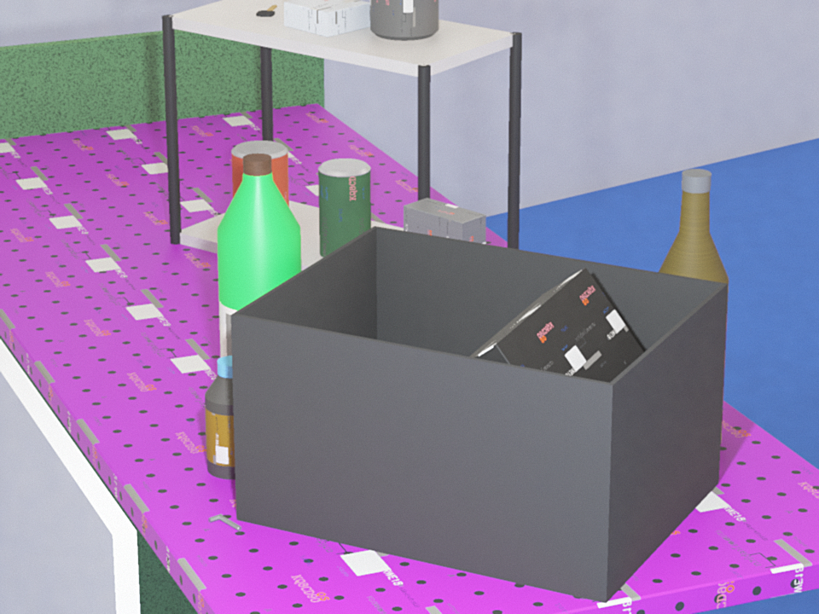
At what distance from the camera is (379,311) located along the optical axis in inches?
106.21

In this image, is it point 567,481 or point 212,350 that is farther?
point 212,350

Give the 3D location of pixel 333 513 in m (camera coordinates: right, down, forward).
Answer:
(-0.075, 0.202, 2.441)

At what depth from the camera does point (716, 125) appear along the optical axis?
6608mm

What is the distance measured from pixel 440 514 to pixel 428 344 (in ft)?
1.111

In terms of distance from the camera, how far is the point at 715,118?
6.598 meters

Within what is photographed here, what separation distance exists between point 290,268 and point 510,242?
0.633 meters

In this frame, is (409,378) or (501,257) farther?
(501,257)

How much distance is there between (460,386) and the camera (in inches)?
91.59

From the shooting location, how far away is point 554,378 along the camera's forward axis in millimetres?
2277

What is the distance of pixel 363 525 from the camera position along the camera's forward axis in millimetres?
2429

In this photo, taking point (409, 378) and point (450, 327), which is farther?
point (450, 327)

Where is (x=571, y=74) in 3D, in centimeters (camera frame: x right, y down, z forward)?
(40.5, -58.2, 625.4)

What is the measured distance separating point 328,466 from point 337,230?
30.21 inches

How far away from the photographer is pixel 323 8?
10.145 ft

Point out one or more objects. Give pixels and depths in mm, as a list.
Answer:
- hex key (224, 521): 2489 mm

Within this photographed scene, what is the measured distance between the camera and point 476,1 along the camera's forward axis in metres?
6.007

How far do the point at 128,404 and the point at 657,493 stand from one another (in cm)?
66.7
